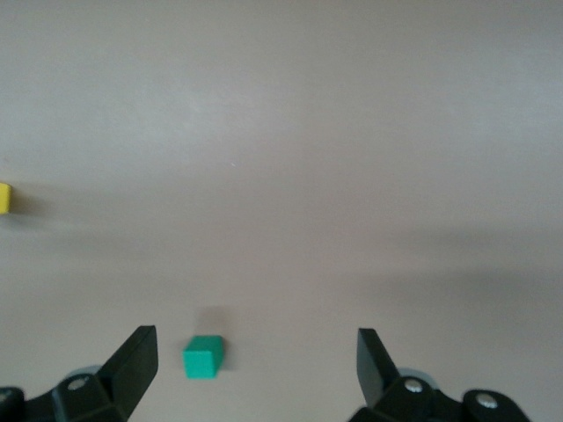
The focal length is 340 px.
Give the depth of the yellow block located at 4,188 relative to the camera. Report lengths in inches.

Approx. 22.2 in

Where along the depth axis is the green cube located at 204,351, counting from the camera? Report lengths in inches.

Approx. 21.2 in

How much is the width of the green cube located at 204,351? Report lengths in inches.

Approx. 2.5 in

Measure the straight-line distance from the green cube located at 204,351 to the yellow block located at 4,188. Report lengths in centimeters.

Approx. 43.0 cm

